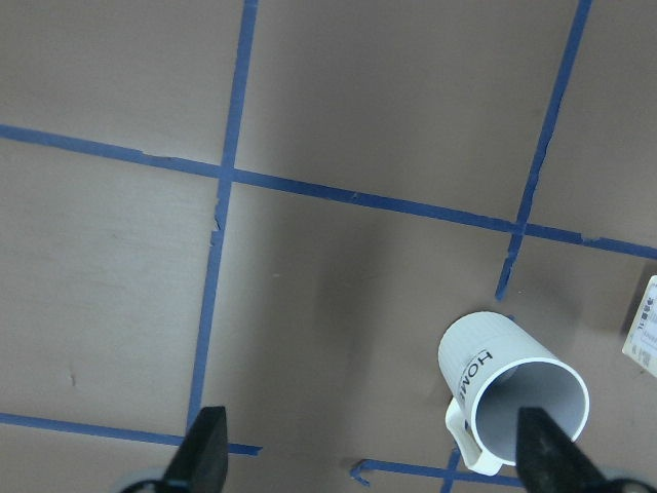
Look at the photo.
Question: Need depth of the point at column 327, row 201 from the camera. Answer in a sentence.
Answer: The distance from the camera to the point at column 327, row 201 is 37.8 centimeters.

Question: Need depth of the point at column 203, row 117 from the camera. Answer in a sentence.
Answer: The distance from the camera to the point at column 203, row 117 is 35.8 centimeters.

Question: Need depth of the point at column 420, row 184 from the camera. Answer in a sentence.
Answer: The distance from the camera to the point at column 420, row 184 is 37.9 centimeters.

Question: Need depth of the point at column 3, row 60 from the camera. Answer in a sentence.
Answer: The distance from the camera to the point at column 3, row 60 is 34.0 centimeters.

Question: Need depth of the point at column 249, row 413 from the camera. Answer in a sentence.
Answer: The distance from the camera to the point at column 249, row 413 is 41.8 centimeters.

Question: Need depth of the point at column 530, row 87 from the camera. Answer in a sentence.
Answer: The distance from the camera to the point at column 530, row 87 is 36.7 centimeters.

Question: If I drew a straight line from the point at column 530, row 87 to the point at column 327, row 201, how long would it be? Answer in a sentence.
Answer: The direct distance between the point at column 530, row 87 and the point at column 327, row 201 works out to 17.9 centimeters.

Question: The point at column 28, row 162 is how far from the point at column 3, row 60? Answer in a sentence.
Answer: Going straight from the point at column 3, row 60 to the point at column 28, row 162 covers 7.3 centimeters.

